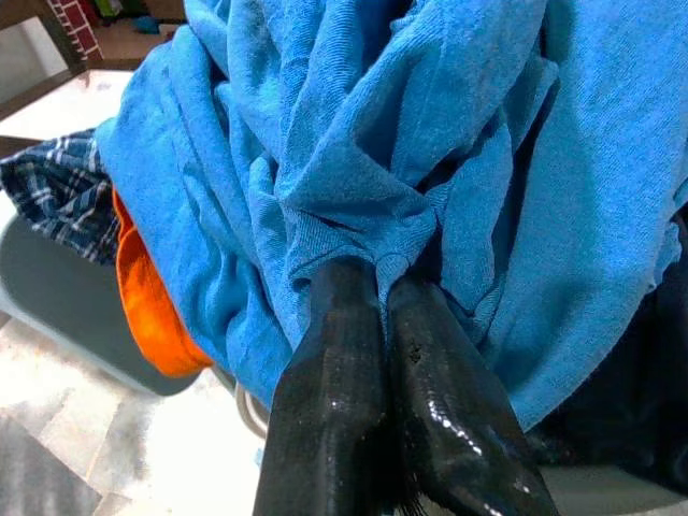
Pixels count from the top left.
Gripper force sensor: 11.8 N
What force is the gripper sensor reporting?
The gripper force sensor reads 11.8 N.
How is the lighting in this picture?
It is brightly lit, with parts of the floor at the lower left washed out to white.
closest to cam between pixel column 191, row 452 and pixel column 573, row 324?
That's pixel column 573, row 324.
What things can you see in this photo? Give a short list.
Gripper fingers, several pieces of fabric, a grey container, floor
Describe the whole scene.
Two shiny black gripper fingers are pinching a bunched-up piece of blue cloth that fills much of the view. An orange cloth and a dark checked one lie to the left, at the edge of a grey container. A pale tiled floor shows at the lower left.
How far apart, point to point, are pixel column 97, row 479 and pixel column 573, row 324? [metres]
Around 0.946 m.
